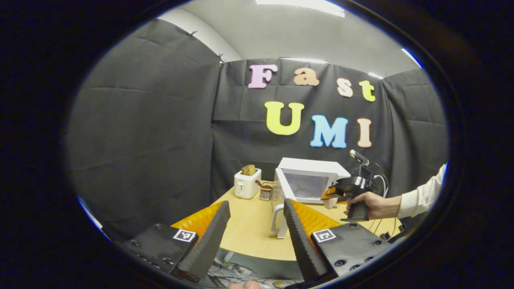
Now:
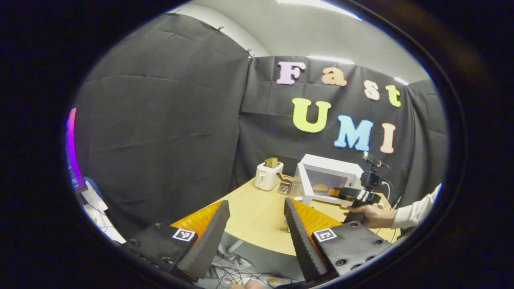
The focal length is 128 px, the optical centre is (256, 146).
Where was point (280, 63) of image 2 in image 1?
[252, 67]
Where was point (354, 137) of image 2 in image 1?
[330, 135]
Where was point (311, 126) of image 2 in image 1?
[285, 129]
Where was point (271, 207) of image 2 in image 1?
[255, 215]
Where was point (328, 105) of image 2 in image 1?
[301, 106]
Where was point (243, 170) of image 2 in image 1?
[221, 180]
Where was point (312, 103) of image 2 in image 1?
[284, 106]
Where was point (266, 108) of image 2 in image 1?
[237, 114]
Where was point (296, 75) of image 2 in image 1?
[268, 78]
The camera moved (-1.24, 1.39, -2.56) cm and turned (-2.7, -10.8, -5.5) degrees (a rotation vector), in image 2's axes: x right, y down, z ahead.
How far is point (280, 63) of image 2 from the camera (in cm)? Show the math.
Match in image 1: (252, 67)
Lens distortion: too large to triangulate
Estimated depth ≈ 108.9 cm
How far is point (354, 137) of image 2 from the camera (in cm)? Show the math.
Match in image 1: (330, 135)
Lens distortion: too large to triangulate
Estimated depth ≈ 90.8 cm
